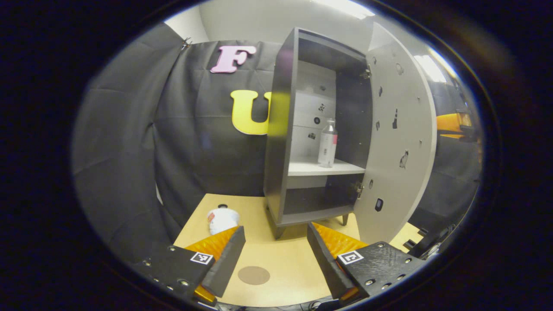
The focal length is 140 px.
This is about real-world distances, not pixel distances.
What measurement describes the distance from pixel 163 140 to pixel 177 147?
12.3cm

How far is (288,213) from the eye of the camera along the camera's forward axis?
524mm

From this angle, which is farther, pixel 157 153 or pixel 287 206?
pixel 157 153

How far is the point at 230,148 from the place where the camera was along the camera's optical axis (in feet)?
2.697

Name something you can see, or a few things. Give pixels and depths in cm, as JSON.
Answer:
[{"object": "wooden table", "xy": [284, 259], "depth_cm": 39.3}]

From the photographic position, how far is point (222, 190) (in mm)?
871

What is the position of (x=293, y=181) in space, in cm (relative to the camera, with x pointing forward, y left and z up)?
(76.2, -10.2, -14.6)

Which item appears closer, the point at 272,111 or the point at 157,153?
the point at 272,111

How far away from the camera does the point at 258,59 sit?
2.421ft

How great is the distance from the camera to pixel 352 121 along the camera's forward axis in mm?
590

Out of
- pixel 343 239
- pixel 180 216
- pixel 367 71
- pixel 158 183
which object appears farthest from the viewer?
pixel 180 216

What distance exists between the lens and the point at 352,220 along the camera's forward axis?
64.4 cm

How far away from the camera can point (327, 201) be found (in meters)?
0.630

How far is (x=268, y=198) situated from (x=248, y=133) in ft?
1.497

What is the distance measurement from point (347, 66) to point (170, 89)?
1.136m

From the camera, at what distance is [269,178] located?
613 mm

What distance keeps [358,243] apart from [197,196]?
1000mm

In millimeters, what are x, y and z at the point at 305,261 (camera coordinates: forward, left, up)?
(378, -114, -449)
